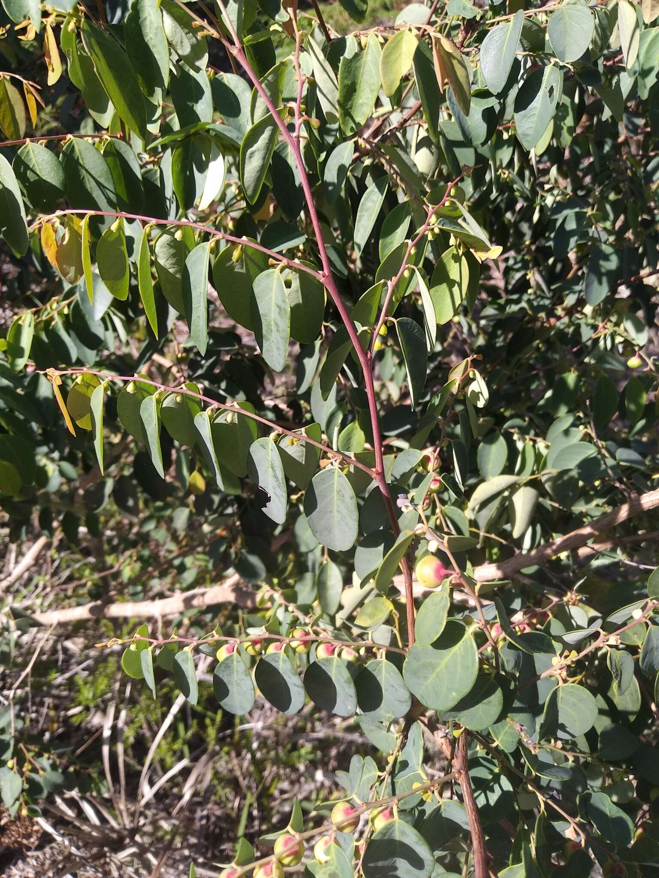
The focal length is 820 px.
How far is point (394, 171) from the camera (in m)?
0.43
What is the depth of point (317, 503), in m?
0.39
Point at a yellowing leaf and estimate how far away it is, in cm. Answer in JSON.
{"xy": [451, 70], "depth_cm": 37.3}
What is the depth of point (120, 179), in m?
0.42
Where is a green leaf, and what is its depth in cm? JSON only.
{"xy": [116, 76], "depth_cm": 36.8}
